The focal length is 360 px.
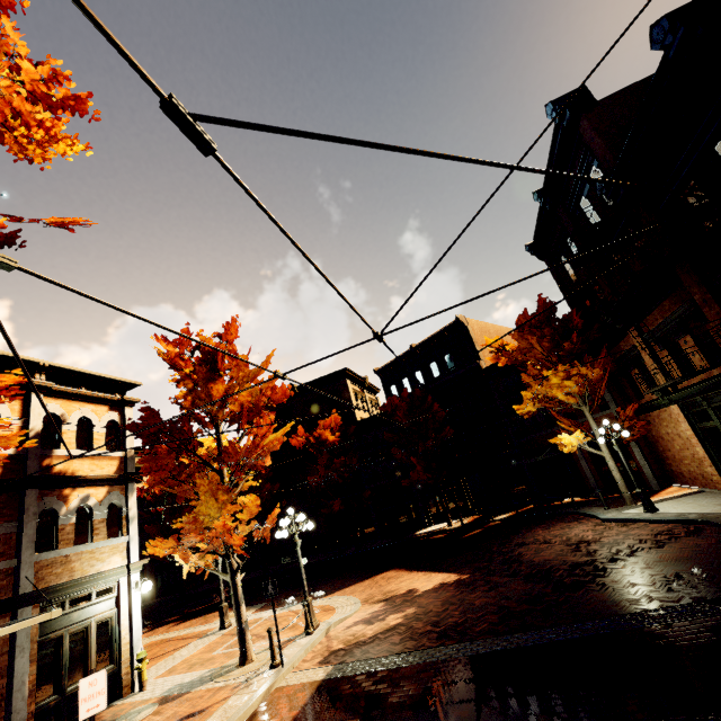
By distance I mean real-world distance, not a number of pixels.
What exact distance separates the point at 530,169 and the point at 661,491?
69.5ft

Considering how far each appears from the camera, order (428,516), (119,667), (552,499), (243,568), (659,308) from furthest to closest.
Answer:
(243,568) → (428,516) → (552,499) → (659,308) → (119,667)

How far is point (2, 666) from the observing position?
8320 mm

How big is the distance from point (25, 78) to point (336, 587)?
19.7 m

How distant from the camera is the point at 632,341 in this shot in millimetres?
16531

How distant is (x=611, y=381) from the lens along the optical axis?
1956cm

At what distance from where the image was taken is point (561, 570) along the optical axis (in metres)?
10.8

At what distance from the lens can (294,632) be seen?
11.8 meters

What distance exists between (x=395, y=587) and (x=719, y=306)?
14.4 m

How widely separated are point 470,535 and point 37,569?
755 inches

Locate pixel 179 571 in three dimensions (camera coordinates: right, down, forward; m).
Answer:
(-15.01, 17.53, 29.92)

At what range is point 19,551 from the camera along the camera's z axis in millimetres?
9188

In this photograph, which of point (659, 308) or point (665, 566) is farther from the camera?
point (659, 308)

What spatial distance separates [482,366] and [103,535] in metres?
23.9

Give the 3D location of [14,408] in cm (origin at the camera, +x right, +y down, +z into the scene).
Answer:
(-985, 136, 1025)

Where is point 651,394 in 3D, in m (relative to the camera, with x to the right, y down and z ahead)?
(13.44, 1.59, 16.64)

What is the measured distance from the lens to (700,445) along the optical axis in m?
13.8

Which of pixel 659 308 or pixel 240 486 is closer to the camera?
pixel 240 486

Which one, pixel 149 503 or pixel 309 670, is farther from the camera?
pixel 149 503

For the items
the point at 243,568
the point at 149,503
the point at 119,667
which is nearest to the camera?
the point at 119,667

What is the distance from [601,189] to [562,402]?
961 centimetres

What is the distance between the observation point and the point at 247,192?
1.90 metres

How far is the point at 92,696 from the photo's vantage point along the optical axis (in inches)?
209
